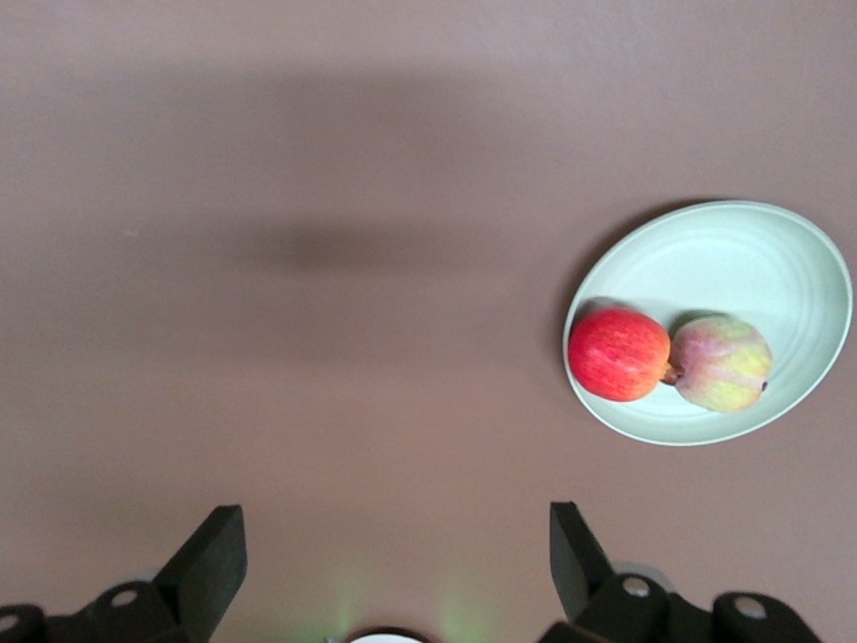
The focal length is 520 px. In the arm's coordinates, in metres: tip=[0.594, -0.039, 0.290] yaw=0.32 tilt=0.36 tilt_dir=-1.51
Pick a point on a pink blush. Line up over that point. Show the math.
Pink blush: pixel (722, 363)
Where the gripper would land: (447, 236)
Error right in the image ≈ 0.213 m
Error up in the image ≈ -0.077 m
Image right, in the arm's axes = (cos(yaw), sin(yaw)) = (cos(0.32), sin(0.32)) = (0.949, 0.315)
Image up, in the arm's axes = (-sin(yaw), cos(yaw)) = (-0.315, 0.949)
Move = error right * image right + error up * image up = 0.213 * (0.949, 0.315) + (-0.077) * (-0.315, 0.949) = (0.226, -0.006) m
New position = tip + move = (0.594, -0.039) + (0.226, -0.006) = (0.820, -0.045) m
Distance to move = sqrt(0.226^2 + (-0.006)^2) = 0.226 m
Lined up already (within 0.02 m)? 0.226 >= 0.02, so no
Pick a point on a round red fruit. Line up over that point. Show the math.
Round red fruit: pixel (619, 354)
Where the gripper would land: (447, 236)
Error right in the image ≈ 0.134 m
Error up in the image ≈ -0.070 m
Image right, in the arm's axes = (cos(yaw), sin(yaw)) = (cos(0.32), sin(0.32)) = (0.949, 0.315)
Image up, in the arm's axes = (-sin(yaw), cos(yaw)) = (-0.315, 0.949)
Move = error right * image right + error up * image up = 0.134 * (0.949, 0.315) + (-0.070) * (-0.315, 0.949) = (0.149, -0.024) m
New position = tip + move = (0.594, -0.039) + (0.149, -0.024) = (0.743, -0.063) m
Distance to move = sqrt(0.149^2 + (-0.024)^2) = 0.151 m
Lined up already (within 0.02 m)? 0.151 >= 0.02, so no
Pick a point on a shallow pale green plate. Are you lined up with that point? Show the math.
Shallow pale green plate: pixel (792, 255)
Where the gripper would land: (447, 236)
Error right in the image ≈ 0.277 m
Error up in the image ≈ -0.010 m
Image right, in the arm's axes = (cos(yaw), sin(yaw)) = (cos(0.32), sin(0.32)) = (0.949, 0.315)
Image up, in the arm's axes = (-sin(yaw), cos(yaw)) = (-0.315, 0.949)
Move = error right * image right + error up * image up = 0.277 * (0.949, 0.315) + (-0.010) * (-0.315, 0.949) = (0.266, 0.078) m
New position = tip + move = (0.594, -0.039) + (0.266, 0.078) = (0.860, 0.039) m
Distance to move = sqrt(0.266^2 + 0.078^2) = 0.277 m
Lined up (within 0.02 m)? 0.277 >= 0.02, so no
